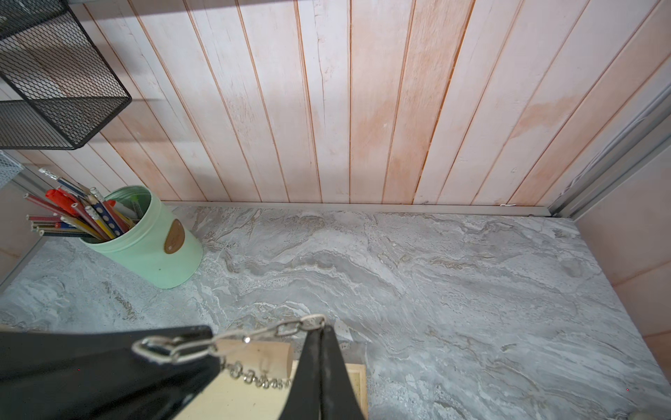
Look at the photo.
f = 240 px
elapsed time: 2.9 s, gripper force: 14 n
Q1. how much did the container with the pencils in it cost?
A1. i can't tell its price from a photo.

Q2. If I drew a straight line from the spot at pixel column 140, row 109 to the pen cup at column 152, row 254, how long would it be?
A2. about 23.7 cm

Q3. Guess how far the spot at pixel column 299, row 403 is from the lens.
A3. about 6.0 cm

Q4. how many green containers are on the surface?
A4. just one

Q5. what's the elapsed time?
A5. 2.9 s

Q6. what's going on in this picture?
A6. a dark gripper is holding a silver chain over a grey marbled surface, with a green container of pens and pencils and a black mesh rack off to the left by a wood-panelled wall.

